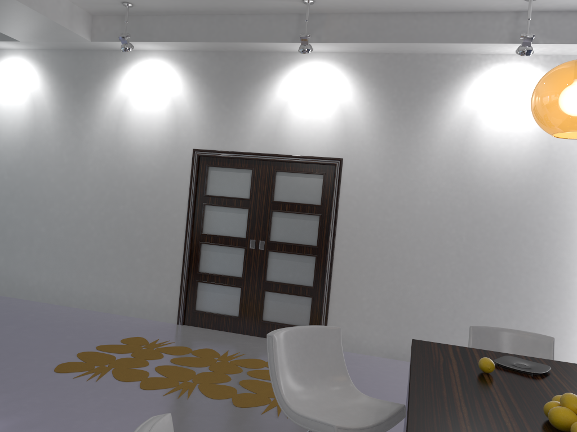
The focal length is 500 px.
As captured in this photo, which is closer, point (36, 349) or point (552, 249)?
point (36, 349)

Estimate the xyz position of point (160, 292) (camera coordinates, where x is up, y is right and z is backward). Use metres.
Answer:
(-0.90, -1.51, -5.90)

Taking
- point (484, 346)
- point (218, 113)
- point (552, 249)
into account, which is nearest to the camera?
point (484, 346)

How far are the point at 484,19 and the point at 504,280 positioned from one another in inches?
99.8

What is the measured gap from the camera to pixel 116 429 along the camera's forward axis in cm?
307

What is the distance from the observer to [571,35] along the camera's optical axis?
456 centimetres

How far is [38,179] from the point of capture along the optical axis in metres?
6.35

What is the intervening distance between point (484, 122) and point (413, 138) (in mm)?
710

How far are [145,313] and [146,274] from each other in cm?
46

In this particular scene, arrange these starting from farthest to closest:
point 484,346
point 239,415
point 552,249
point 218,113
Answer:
1. point 218,113
2. point 552,249
3. point 239,415
4. point 484,346

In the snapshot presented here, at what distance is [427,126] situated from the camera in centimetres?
516

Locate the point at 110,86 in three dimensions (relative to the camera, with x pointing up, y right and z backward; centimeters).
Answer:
(159, -217, -611)

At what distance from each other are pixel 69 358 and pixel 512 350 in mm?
3514

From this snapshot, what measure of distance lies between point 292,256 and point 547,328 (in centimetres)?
264

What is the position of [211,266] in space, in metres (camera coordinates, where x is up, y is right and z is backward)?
(-0.59, -0.89, -5.78)

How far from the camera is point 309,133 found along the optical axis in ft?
18.0

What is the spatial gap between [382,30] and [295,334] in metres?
3.51

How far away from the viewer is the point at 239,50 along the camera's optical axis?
564cm

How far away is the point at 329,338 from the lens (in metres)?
2.82

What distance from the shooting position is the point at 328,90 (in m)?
5.43

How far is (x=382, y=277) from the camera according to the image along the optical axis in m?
5.25

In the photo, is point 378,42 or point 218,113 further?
point 218,113
